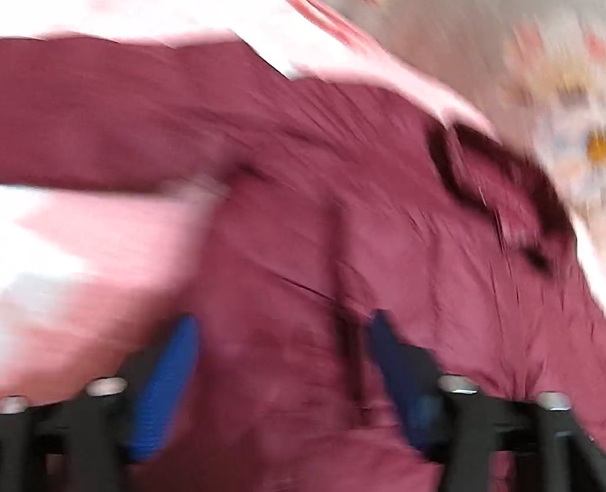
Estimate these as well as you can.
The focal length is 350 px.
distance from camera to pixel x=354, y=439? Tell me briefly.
Roughly 5.3 inches.
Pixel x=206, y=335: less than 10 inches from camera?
Yes.
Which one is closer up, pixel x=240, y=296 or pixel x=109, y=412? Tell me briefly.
It's pixel x=109, y=412.
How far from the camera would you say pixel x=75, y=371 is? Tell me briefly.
4.2 inches or so.
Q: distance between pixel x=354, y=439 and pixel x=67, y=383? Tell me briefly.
About 4.7 inches apart.
